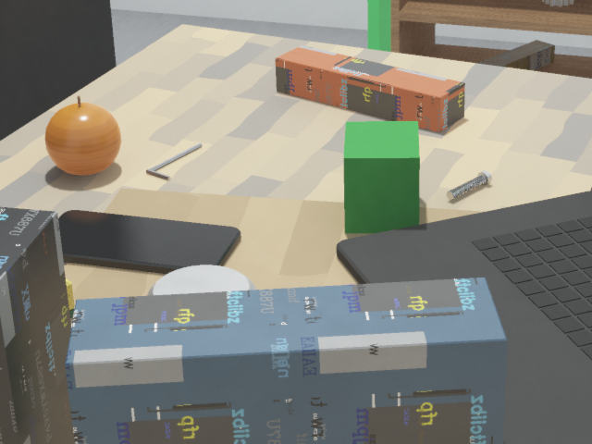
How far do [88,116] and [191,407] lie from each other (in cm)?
57.5

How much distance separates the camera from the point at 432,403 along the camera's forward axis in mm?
740

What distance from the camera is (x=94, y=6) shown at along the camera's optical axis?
166.8 cm

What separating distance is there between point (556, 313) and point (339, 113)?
438 mm

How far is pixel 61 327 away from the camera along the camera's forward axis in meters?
0.859

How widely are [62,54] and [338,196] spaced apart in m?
0.520

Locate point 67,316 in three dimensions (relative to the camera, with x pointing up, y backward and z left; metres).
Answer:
(-0.058, -0.867, 0.139)

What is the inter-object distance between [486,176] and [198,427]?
565 millimetres

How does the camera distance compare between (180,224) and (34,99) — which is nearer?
(180,224)

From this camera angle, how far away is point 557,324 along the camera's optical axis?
39.84 inches

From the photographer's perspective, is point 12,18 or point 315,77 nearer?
point 315,77

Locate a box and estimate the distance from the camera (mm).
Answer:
(371,88), 1380 mm

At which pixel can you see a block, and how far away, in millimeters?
(381, 176), 1147 millimeters

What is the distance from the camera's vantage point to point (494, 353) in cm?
72.8

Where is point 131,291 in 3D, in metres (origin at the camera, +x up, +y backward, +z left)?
(-0.054, -1.099, 0.127)

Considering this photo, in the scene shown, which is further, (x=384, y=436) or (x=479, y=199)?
(x=479, y=199)

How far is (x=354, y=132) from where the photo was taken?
118.6cm

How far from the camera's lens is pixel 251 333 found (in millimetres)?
737

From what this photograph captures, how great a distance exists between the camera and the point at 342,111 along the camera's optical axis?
1.405m
